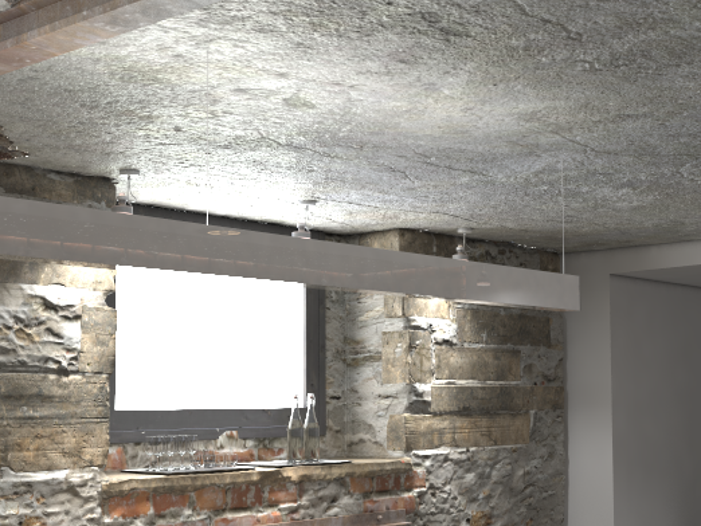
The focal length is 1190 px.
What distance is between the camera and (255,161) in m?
4.07

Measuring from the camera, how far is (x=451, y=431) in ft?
18.7

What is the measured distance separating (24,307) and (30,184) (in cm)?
43

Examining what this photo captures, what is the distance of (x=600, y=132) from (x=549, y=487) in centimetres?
312

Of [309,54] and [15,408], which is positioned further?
[15,408]

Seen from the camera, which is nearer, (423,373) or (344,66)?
(344,66)

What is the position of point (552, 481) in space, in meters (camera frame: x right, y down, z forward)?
(1.08, 1.17, 6.29)

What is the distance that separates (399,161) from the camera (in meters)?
4.05

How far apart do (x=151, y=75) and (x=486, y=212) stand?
7.88ft

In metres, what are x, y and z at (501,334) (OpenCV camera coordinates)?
(0.78, 0.37, 6.06)

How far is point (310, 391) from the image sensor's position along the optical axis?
5.54m

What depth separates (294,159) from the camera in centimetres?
401

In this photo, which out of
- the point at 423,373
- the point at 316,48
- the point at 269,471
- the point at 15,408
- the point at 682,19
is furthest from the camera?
the point at 423,373

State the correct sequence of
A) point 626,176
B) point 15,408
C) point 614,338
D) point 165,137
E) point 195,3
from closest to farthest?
point 195,3 → point 165,137 → point 15,408 → point 626,176 → point 614,338

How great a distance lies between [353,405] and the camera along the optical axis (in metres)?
5.69

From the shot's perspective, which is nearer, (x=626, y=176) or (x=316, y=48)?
(x=316, y=48)

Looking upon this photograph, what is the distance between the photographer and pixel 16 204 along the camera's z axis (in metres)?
2.36

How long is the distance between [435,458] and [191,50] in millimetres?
3222

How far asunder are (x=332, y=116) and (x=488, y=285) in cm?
66

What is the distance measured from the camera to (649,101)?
3.23m

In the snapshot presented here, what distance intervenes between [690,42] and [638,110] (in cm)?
64

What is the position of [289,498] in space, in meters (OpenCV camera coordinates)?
(-0.25, 0.97, 4.87)

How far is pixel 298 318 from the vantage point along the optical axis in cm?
557
